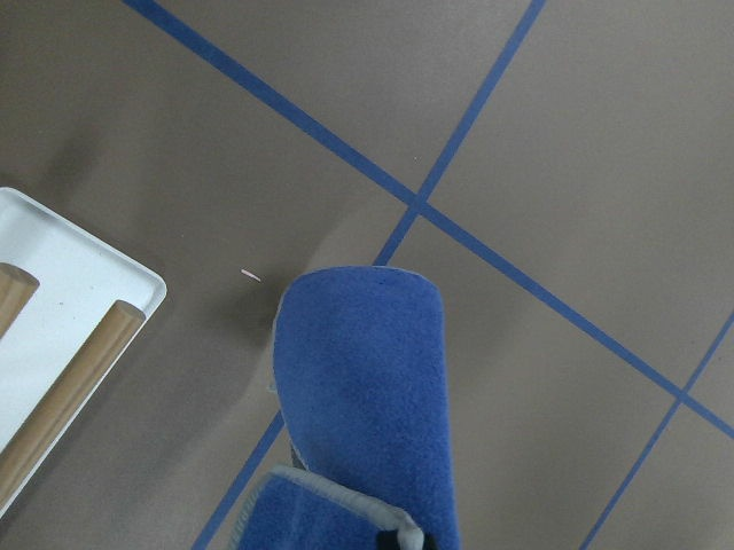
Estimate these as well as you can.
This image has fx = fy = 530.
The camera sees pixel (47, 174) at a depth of 0.294 meters.
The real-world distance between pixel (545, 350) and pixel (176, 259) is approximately 0.320 meters.
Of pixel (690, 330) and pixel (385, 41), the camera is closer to pixel (385, 41).
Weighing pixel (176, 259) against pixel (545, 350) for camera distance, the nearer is pixel (176, 259).
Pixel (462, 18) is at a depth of 0.361 meters.
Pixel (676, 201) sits 0.486 meters from the camera.
